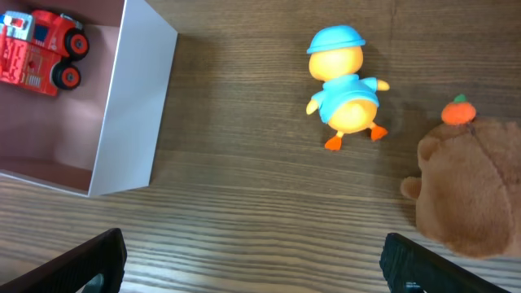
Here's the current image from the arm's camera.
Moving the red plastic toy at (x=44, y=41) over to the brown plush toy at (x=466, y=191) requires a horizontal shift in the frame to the right.
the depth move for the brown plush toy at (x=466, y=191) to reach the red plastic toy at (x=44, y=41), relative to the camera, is farther
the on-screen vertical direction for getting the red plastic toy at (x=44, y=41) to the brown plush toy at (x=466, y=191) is down
